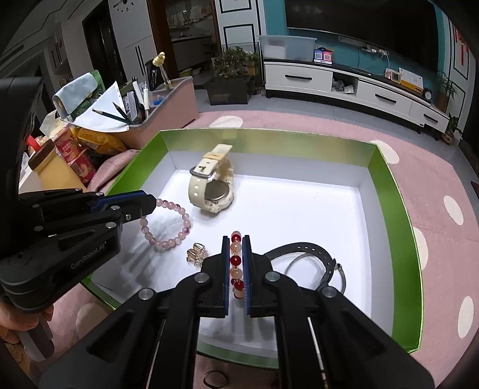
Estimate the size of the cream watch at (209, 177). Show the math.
Actual span ≈ 6.5 cm
Opposite edges: (209, 151), (211, 212)
Apparent span = √((211 - 209)² + (212 - 151)²) = 61 px
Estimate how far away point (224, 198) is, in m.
0.207
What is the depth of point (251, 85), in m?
1.494
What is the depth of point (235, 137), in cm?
20.7
